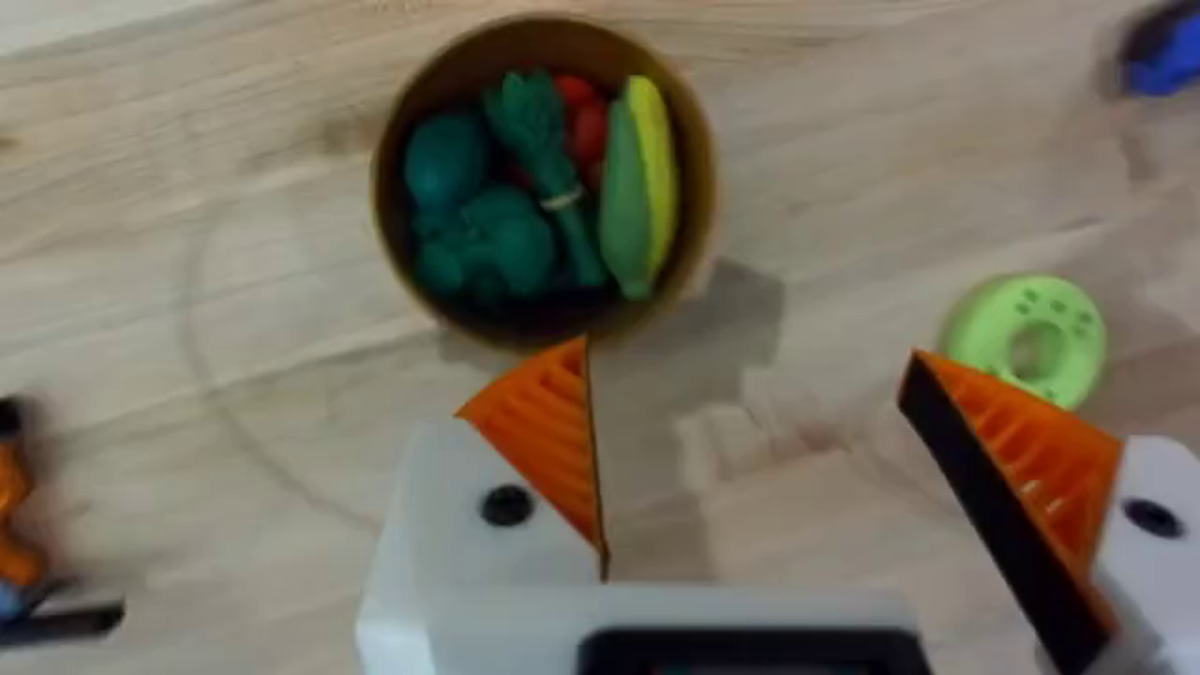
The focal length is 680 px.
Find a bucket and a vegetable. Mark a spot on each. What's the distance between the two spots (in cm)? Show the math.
Bucket: pixel (698, 139), depth ≈ 29.5 cm
Vegetable: pixel (638, 180), depth ≈ 28.5 cm
Difference in the image plane ≈ 3.3 cm
Depth difference = 29.5 - 28.5 = 1.0 cm
Total distance = √(difference in the image plane² + depth difference²) = √(3.3² + 1.0²) = 3.4 cm
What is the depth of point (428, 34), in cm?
34.7
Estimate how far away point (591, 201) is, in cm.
31.9
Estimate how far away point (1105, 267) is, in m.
0.41
